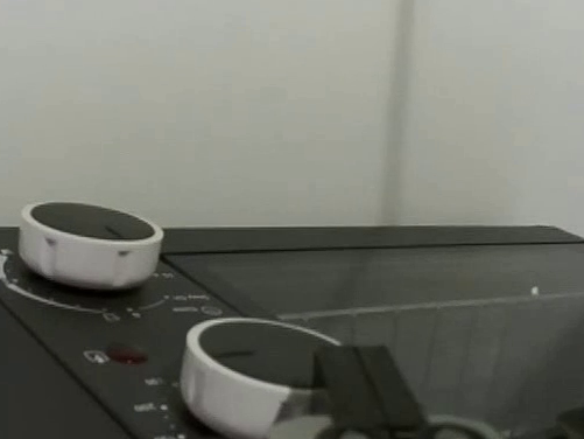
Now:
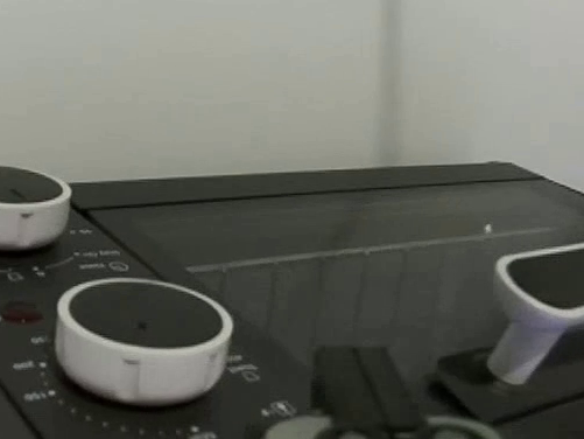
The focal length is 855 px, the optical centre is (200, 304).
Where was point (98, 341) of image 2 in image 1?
[242, 380]
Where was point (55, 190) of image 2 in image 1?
[147, 230]
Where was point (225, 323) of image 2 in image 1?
hidden
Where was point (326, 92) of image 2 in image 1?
[382, 149]
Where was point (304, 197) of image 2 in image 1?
[370, 251]
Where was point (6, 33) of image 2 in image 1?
[81, 73]
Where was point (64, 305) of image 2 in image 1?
[194, 343]
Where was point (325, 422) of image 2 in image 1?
on the gripper
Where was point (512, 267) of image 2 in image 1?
out of view
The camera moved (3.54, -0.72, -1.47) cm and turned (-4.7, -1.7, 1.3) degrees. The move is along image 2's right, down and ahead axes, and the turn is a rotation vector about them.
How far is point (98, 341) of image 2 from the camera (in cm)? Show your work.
Same point in image 1: (242, 380)
Lens distortion: small
Without the rotation = (242, 380) rotated by (4.7, 1.7, -1.3) degrees = (268, 308)
Parallax in x = 268 − 98 = 170 px
Pixels from centre = 268 − 200 = 68 px
Depth = (focal length × move right − pixels from centre × move ahead) ÷ parallax = (855 × 3.54 − 68 × (-1.47)) ÷ 170 = (3026.7 − (-99.96)) ÷ 170 = 3126.66 ÷ 170 = 18.4 cm
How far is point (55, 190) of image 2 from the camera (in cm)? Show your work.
Same point in image 1: (147, 230)
Lens distortion: small
Without the rotation = (147, 230) rotated by (4.7, 1.7, -1.3) degrees = (170, 160)
Parallax in x = 170 − 55 = 115 px
Pixels from centre = 170 − 200 = -30 px
Depth = (focal length × move right − pixels from centre × move ahead) ÷ parallax = (855 × 3.54 − (-30) × (-1.47)) ÷ 115 = (3026.7 − 44.1) ÷ 115 = 2982.6 ÷ 115 = 25.9 cm
